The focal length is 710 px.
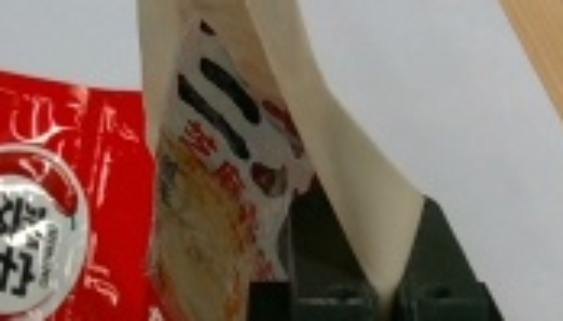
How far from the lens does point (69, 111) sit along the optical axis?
33.6cm

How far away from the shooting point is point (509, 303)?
0.380 meters

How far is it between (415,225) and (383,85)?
1.047 feet

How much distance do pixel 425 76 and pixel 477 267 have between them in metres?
0.115

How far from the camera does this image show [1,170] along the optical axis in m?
0.317

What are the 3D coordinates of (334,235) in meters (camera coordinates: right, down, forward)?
(0.007, 0.010, 0.095)

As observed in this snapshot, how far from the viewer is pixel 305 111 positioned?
9.3 cm

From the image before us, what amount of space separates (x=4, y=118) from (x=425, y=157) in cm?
22.0

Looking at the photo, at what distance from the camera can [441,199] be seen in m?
0.390

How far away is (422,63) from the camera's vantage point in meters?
0.419

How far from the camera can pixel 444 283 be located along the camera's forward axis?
8.0 cm

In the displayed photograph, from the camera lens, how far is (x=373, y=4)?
0.422 m

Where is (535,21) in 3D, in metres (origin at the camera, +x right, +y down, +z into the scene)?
(0.176, -0.096, 0.488)

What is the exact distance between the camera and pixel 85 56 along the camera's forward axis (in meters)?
0.352

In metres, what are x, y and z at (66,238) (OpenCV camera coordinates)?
(-0.096, 0.035, 0.314)
